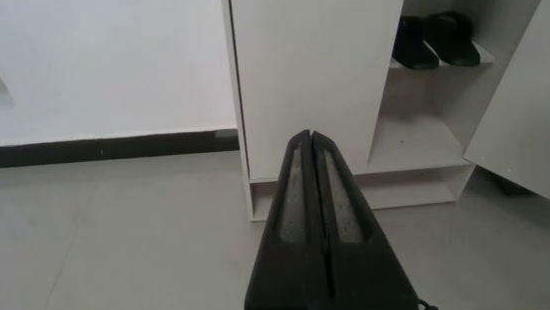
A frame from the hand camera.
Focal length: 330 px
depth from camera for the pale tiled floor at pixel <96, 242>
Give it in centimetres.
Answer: 69.7 centimetres
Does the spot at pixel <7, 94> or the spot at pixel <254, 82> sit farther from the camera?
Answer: the spot at pixel <7, 94>
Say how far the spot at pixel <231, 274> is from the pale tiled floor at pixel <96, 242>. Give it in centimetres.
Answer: 30.1 centimetres
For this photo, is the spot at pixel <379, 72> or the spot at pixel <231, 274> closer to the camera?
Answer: the spot at pixel <379, 72>
